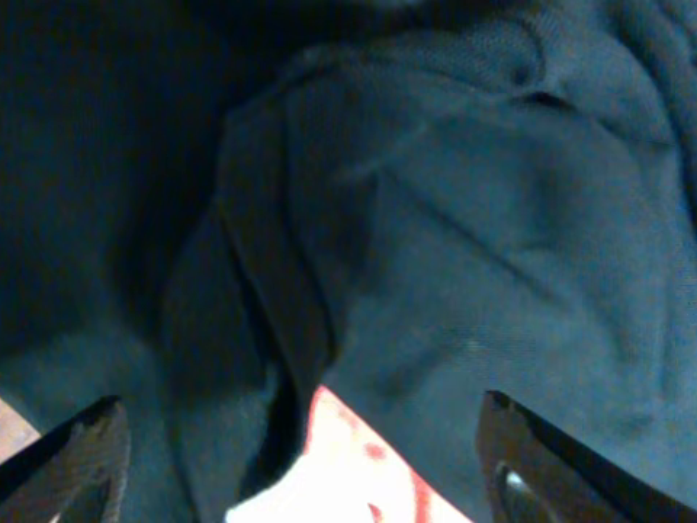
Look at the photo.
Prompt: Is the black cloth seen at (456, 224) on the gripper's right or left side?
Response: right

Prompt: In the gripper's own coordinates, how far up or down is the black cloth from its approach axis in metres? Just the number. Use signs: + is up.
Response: 0.024

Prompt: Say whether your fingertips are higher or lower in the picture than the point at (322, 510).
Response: higher

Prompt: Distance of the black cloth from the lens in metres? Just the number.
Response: 0.136

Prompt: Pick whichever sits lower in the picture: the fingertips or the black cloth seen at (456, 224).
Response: the fingertips

